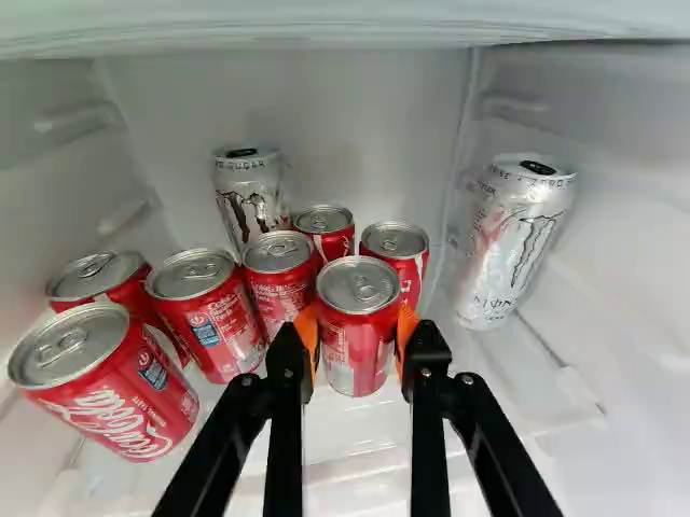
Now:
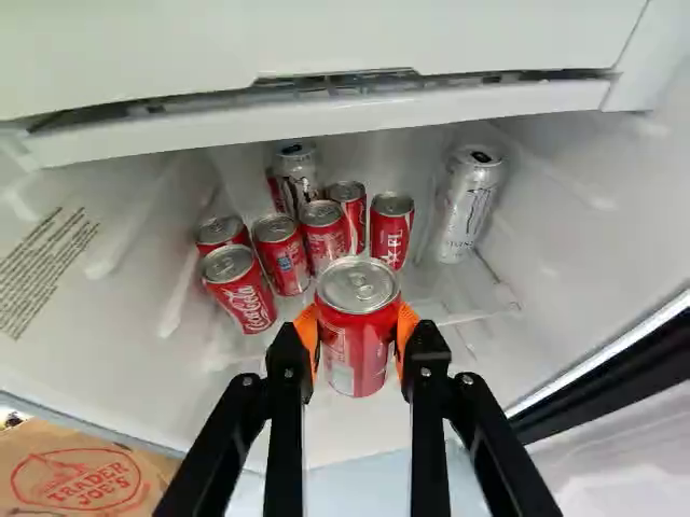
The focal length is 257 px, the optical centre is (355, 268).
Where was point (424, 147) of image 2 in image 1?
[433, 170]
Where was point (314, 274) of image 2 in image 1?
[267, 346]
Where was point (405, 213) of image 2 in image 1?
[416, 255]
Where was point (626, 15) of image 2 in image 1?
out of view
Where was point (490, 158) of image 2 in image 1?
[552, 170]
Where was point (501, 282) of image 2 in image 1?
[568, 367]
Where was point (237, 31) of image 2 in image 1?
out of view
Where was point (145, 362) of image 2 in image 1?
out of view
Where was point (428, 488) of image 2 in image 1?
on the gripper
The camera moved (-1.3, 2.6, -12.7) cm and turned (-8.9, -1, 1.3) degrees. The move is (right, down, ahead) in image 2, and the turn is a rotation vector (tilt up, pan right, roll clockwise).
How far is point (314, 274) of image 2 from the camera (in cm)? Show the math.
Match in image 1: (267, 346)
Lens distortion: small
Without the rotation = (267, 346) rotated by (8.9, 1, -1.3) degrees = (276, 306)
Shift in x = 276 − 314 = -38 px
Pixels from centre = 276 − 355 = -79 px
Depth = (focal length × move right − pixels from centre × move ahead) / shift = (257 × (-1.3) − (-79) × (-12.7)) / (-38) = (-334.1 − 1003.3) / (-38) = -1337.4 / (-38) = 35.2 cm
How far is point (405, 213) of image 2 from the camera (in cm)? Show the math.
Match in image 1: (416, 255)
Lens distortion: small
Without the rotation = (416, 255) rotated by (8.9, 1, -1.3) degrees = (421, 213)
Shift in x = 421 − 405 = 16 px
Pixels from centre = 421 − 355 = 66 px
Depth = (focal length × move right − pixels from centre × move ahead) / shift = (257 × (-1.3) − 66 × (-12.7)) / 16 = (-334.1 − (-838.2)) / 16 = 504.1 / 16 = 31.5 cm
